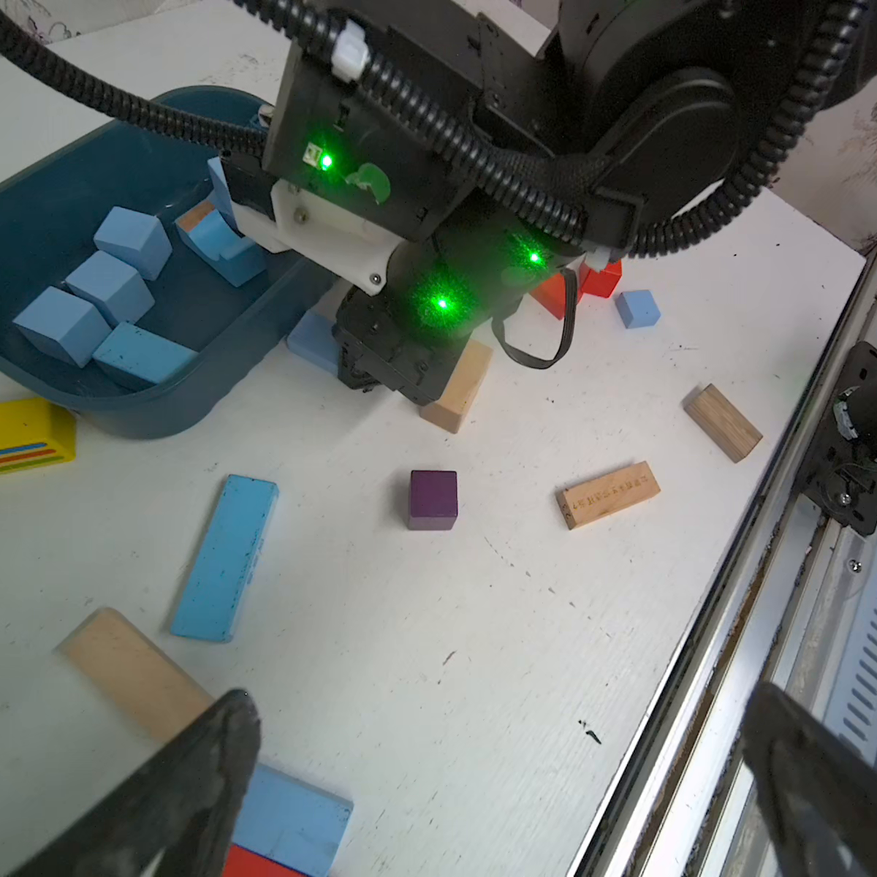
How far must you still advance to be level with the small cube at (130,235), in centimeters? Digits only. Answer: 29.4
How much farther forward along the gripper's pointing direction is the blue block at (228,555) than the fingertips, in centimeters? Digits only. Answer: 16.0
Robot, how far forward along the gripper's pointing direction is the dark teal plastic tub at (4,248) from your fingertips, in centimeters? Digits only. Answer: 25.1
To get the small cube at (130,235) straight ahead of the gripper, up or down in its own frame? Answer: up
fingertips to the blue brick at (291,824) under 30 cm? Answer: Yes.
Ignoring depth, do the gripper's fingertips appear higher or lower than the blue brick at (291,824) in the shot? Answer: Higher.
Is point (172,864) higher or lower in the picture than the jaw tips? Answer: Lower.
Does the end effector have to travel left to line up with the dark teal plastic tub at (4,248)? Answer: Yes.
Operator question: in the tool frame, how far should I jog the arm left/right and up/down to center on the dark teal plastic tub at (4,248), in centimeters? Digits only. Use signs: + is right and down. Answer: [-30.4, -4.6]
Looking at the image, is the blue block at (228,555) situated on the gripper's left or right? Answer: left
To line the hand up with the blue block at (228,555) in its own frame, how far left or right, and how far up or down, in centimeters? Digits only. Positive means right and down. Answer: [-15.8, 9.9]
